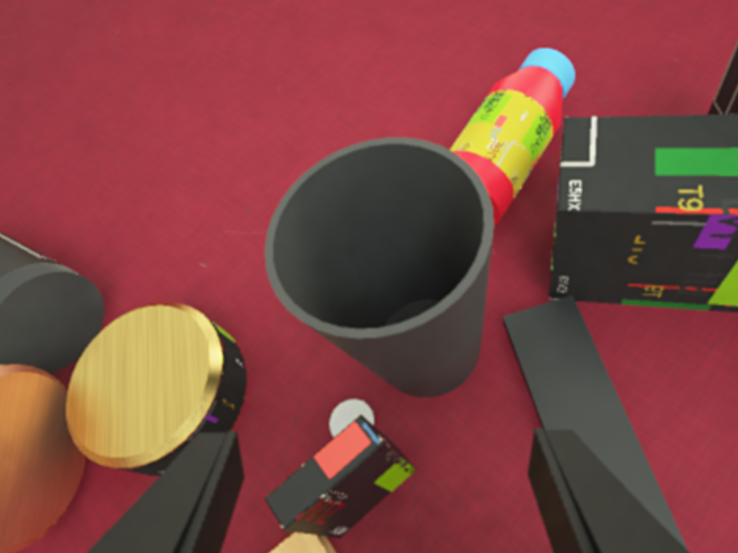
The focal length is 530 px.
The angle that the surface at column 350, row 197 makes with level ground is 84°.
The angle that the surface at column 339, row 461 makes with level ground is 0°.
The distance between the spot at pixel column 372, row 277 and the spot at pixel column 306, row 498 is 4.1 inches.
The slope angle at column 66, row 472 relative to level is 90°.
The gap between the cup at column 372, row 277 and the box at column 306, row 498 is 0.7 inches.
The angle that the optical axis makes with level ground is 58°.
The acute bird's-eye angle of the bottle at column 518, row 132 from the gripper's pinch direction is 56°.
